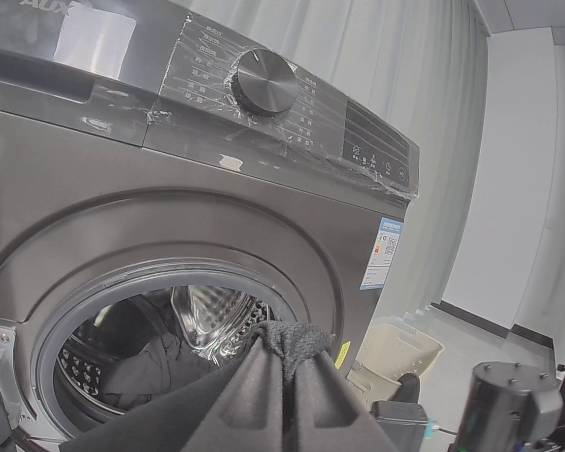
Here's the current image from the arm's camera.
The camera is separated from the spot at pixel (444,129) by 1.462 m.
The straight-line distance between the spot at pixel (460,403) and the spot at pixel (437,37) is 2.095 m.
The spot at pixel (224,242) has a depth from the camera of 0.249 m.
